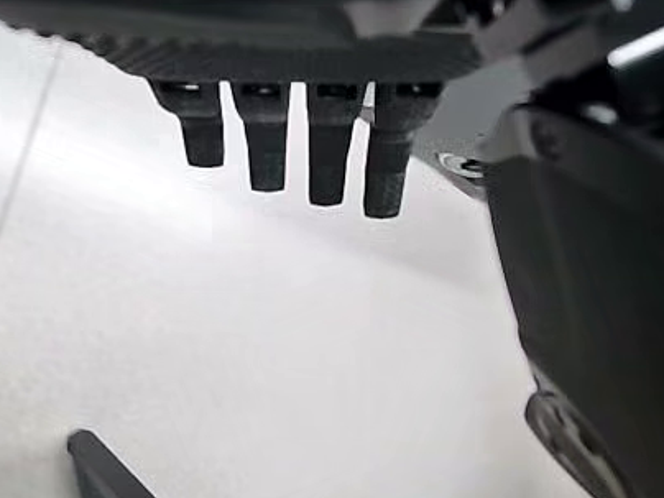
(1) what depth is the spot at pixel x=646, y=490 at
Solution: It's about 7.8 centimetres away.
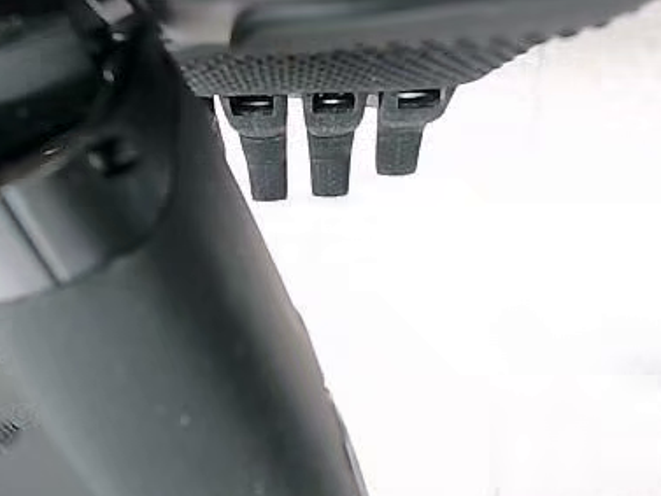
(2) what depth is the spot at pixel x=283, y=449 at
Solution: It's about 7.8 centimetres away.
